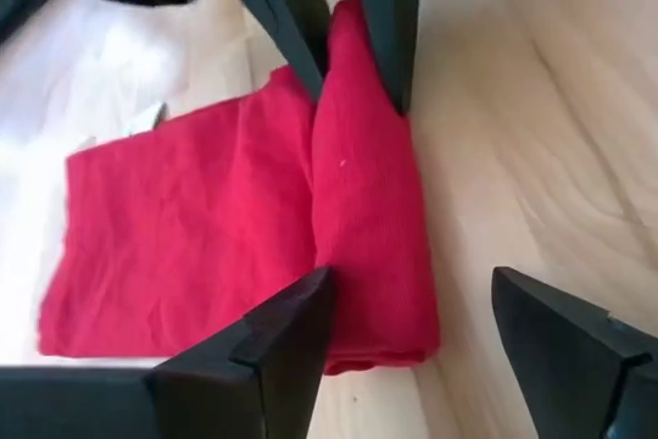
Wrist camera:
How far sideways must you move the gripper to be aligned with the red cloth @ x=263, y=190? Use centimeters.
5.8 left

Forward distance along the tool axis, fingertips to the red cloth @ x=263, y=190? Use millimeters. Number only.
66

